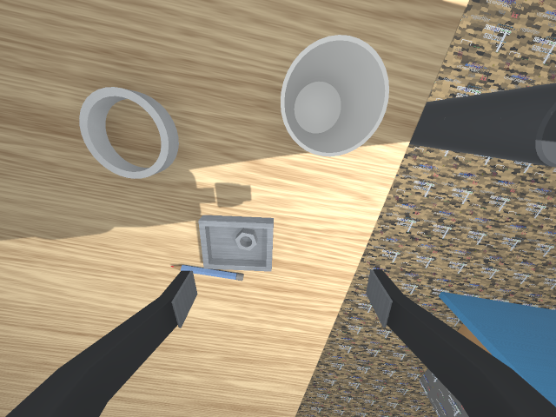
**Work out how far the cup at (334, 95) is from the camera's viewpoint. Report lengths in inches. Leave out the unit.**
9

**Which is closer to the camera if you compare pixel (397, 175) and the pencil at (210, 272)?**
pencil at (210, 272)

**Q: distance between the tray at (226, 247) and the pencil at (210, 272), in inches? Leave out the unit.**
2

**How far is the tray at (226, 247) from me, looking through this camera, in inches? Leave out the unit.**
12

